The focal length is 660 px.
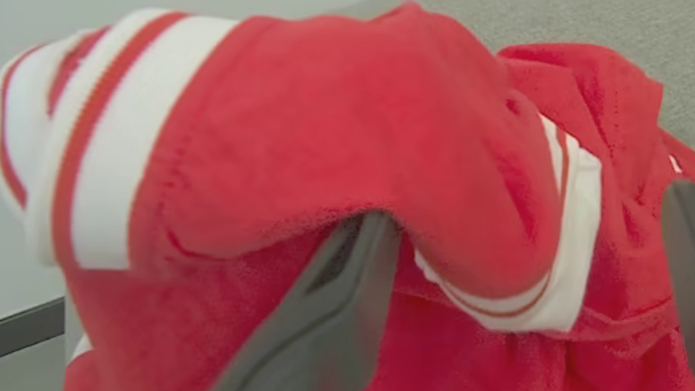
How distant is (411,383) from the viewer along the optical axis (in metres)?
0.137

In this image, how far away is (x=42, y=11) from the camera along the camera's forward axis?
0.544 m

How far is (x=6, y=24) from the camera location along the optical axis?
1.788 ft

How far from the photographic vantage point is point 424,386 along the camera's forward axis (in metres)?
0.137
